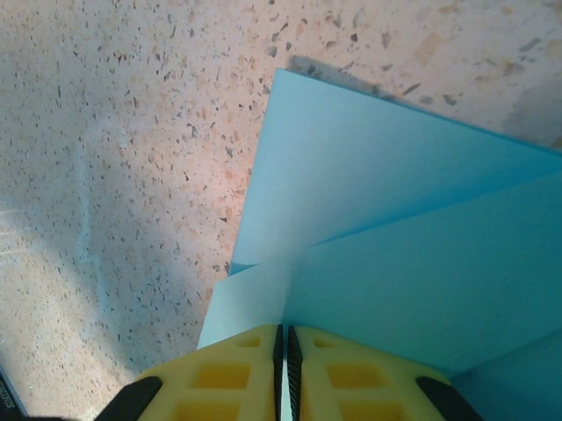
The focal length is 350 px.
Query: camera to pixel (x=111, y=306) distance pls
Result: Pixel (x=111, y=306) sits about 0.17 meters away.
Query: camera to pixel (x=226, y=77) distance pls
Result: Pixel (x=226, y=77) sits about 0.10 meters away.
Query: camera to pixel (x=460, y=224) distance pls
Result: Pixel (x=460, y=224) sits about 0.06 meters away.
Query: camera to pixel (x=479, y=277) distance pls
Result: Pixel (x=479, y=277) sits about 0.06 meters away.
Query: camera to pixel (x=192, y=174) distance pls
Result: Pixel (x=192, y=174) sits about 0.11 meters away.
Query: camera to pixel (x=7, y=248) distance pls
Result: Pixel (x=7, y=248) sits about 0.28 meters away.
